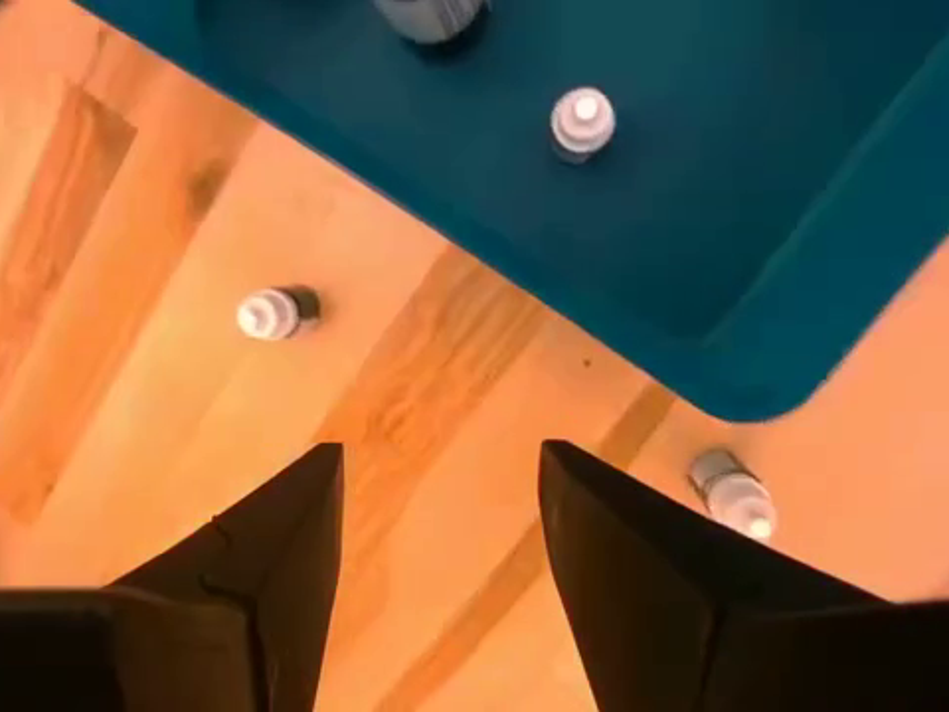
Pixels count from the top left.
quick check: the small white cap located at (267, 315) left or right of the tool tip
left
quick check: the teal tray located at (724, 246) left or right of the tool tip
right
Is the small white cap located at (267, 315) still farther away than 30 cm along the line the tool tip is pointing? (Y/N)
N
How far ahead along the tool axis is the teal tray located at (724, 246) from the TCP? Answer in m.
about 0.124 m
